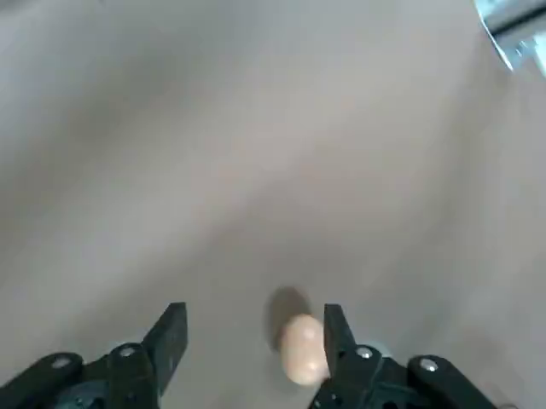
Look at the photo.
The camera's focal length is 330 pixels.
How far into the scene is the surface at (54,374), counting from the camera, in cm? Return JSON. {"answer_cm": 9.2}
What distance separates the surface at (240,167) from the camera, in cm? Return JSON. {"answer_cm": 27.3}
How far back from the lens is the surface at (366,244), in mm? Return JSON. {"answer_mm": 303}
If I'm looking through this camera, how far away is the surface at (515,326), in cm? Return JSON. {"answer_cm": 34.8}
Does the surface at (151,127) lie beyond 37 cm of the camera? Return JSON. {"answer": false}
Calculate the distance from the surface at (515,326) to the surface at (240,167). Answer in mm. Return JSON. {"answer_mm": 335}
